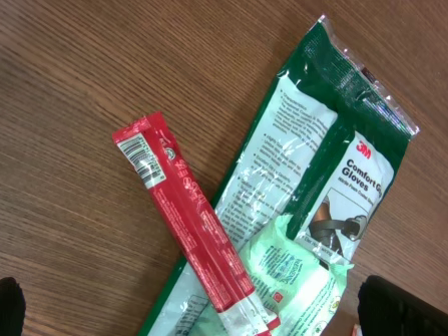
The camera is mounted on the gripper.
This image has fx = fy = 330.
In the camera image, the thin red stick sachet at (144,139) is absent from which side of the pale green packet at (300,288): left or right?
right
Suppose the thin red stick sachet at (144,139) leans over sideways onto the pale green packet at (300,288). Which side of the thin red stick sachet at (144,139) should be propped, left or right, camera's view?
right
